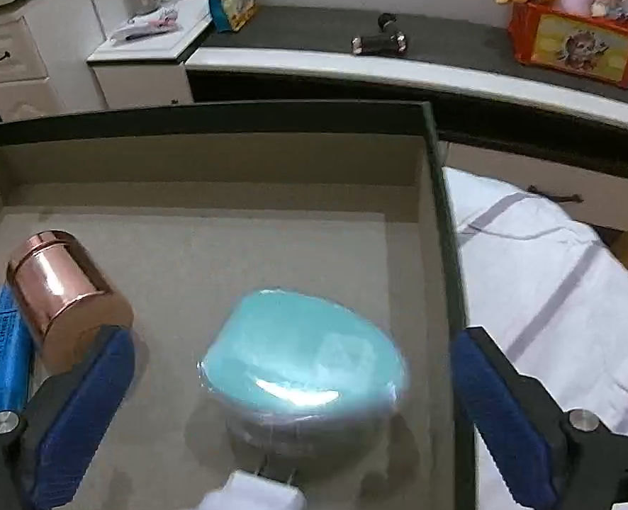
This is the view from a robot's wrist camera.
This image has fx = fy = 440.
| the surface at (454, 283)–the surface at (326, 506) distance | 9.5cm |
| less depth (the surface at (326, 506) vs the surface at (123, 150)) | The surface at (326, 506) |
| the surface at (439, 321) depth estimate | 16.2cm |
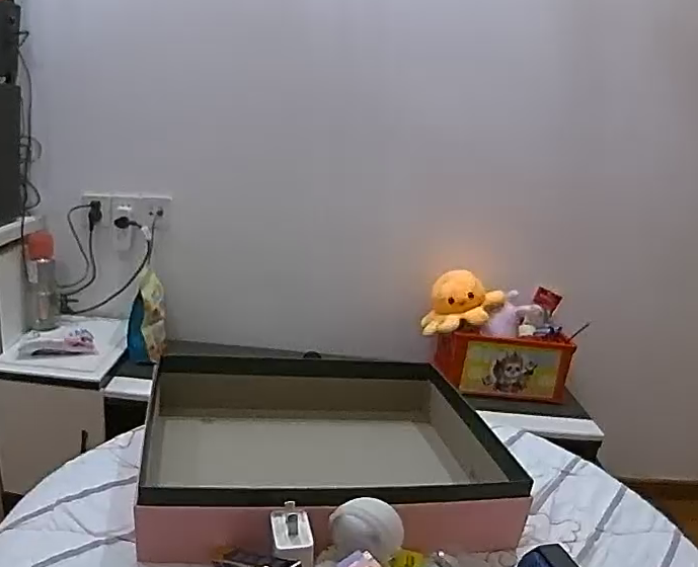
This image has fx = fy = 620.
| the surface at (262, 267)–the surface at (540, 149) distance | 80.6cm |
| less depth (the surface at (43, 148) vs the surface at (362, 475)) | The surface at (362, 475) |
| the surface at (408, 237) depth estimate | 162.6cm |
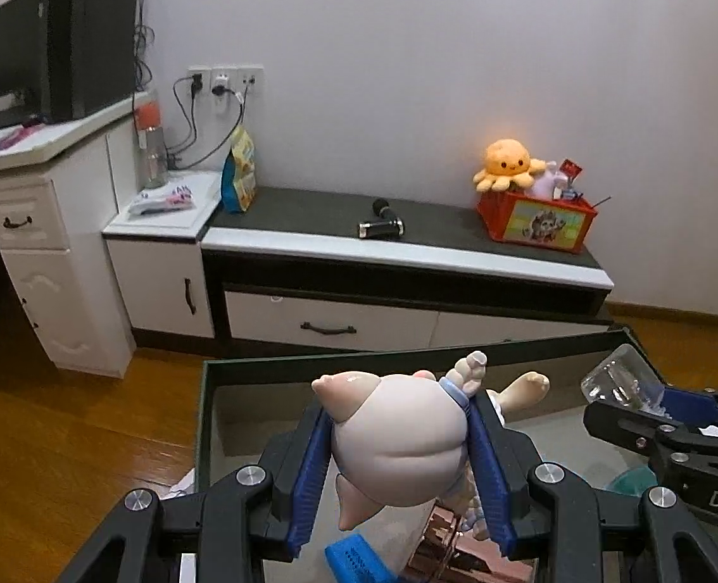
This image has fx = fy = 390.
| the surface at (470, 480)–the surface at (190, 247) distance | 93.9cm |
| less depth (the surface at (689, 268) vs the surface at (190, 247)) | The surface at (190, 247) |
| the surface at (258, 125) depth estimate | 108.9cm |
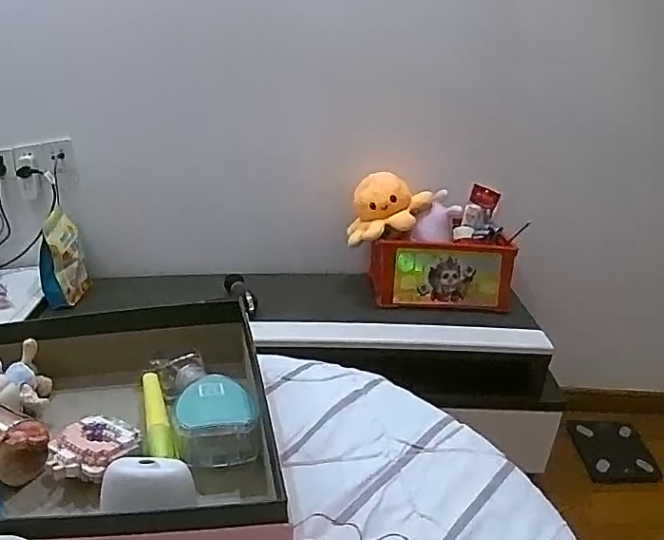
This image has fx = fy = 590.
| the surface at (521, 115)–the surface at (153, 237) distance | 99.7cm |
| less depth (the surface at (583, 321) vs the surface at (82, 485)) | The surface at (82, 485) |
| the surface at (482, 75) depth estimate | 137.5cm |
